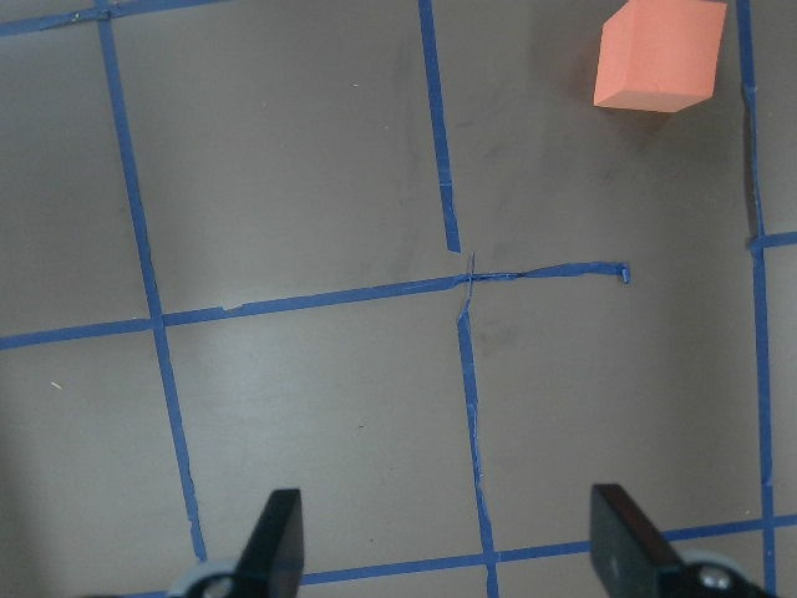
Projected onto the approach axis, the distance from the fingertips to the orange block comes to 0.244 m.
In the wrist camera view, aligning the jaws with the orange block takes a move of 0.157 m right and 0.203 m up.
